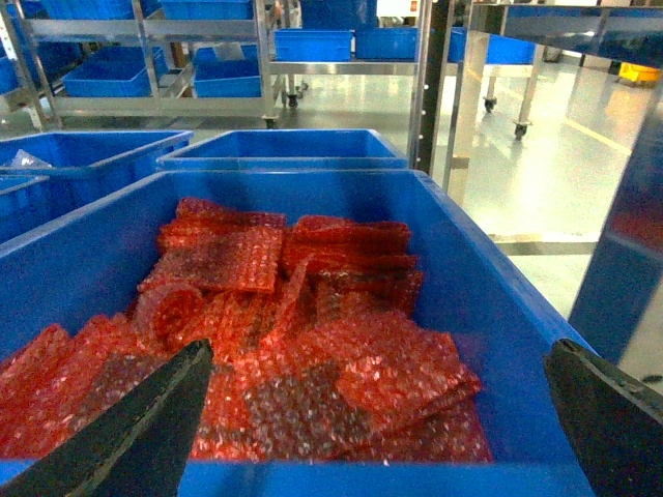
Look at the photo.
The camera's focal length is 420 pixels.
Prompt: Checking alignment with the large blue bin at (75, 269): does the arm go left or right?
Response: left

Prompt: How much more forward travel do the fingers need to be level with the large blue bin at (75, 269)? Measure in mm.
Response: 212 mm

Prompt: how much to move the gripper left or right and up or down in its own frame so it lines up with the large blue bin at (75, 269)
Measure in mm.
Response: left 233 mm / down 112 mm

